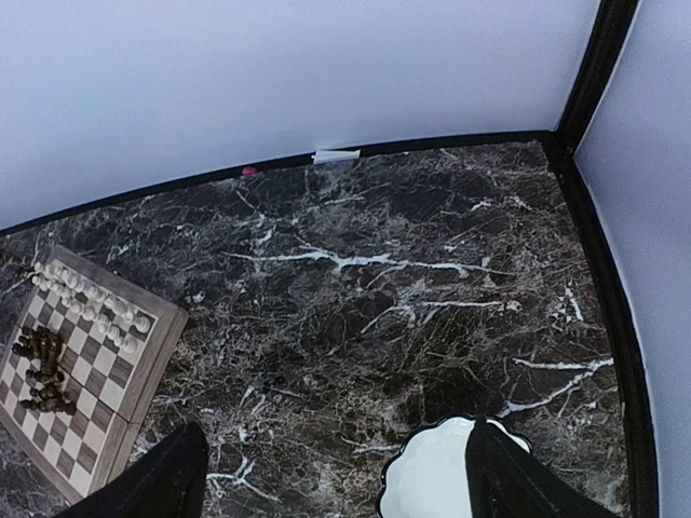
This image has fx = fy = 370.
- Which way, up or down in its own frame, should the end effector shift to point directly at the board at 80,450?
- Down
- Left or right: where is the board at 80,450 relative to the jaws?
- Left
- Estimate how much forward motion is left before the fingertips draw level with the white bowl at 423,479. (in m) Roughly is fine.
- Approx. 0.10 meters
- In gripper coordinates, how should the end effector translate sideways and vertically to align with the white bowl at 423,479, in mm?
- Right 72 millimeters; down 191 millimeters
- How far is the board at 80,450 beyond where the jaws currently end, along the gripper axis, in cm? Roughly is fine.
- Approx. 13 centimeters
